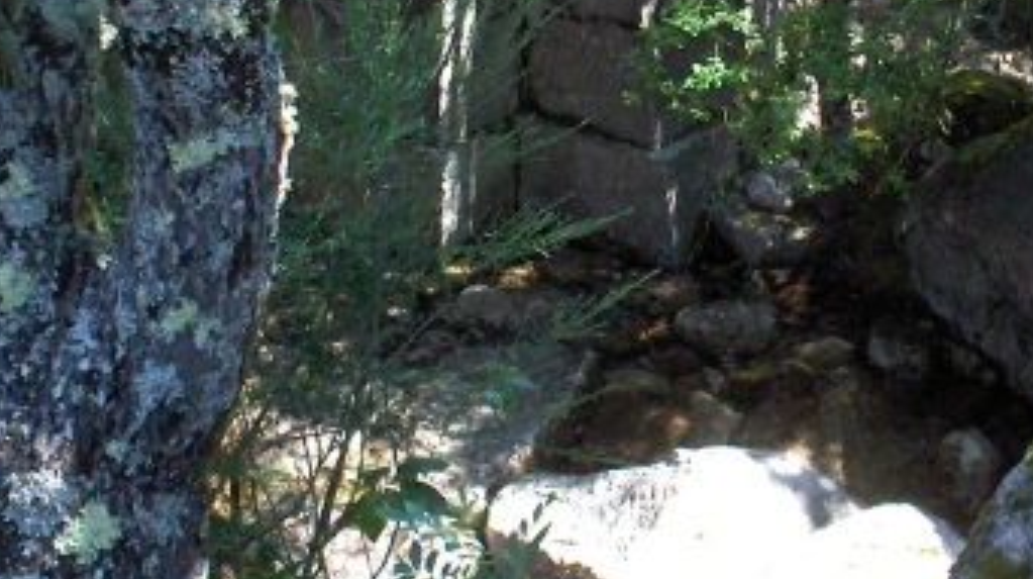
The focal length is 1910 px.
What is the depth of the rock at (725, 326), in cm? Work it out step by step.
Edges: (673, 335), (778, 322)
True span ≈ 36.8 cm
Apparent span = √((778 - 673)² + (335 - 322)²) = 106 px
Depth = focal length × true span / apparent span = 1910 × 36.8 / 106 = 663.1 cm
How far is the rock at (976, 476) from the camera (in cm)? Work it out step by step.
Edges: (970, 426), (970, 515)
True span ≈ 27.8 cm
Apparent span = 515 - 426 = 89 px
Depth = focal length × true span / apparent span = 1910 × 27.8 / 89 = 596.6 cm
